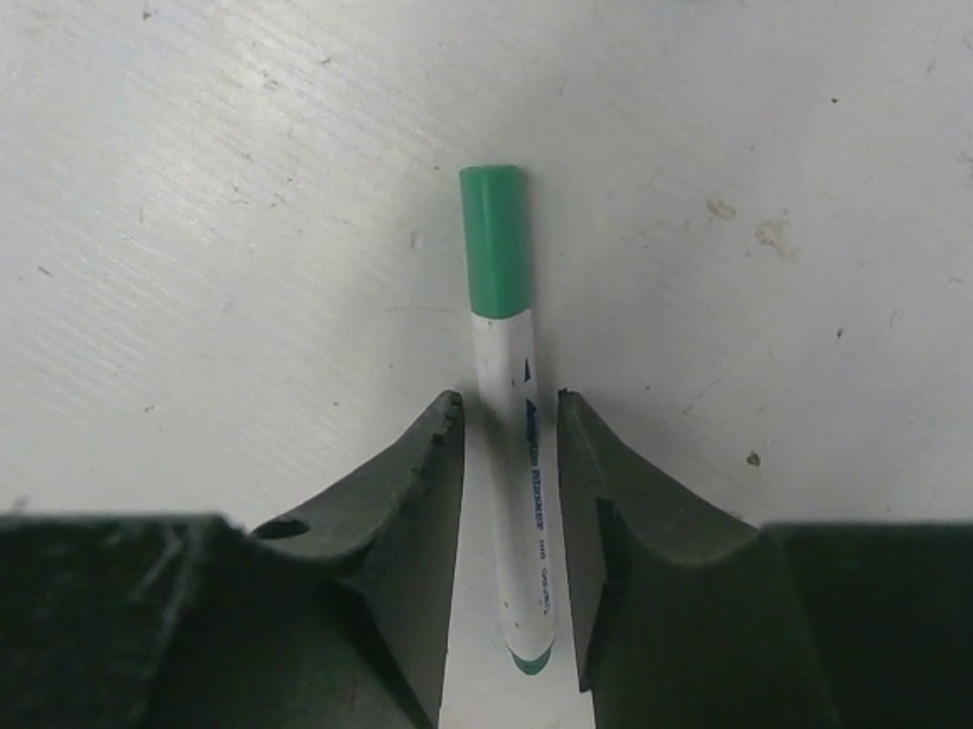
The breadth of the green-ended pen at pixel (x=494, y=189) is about 12 mm.
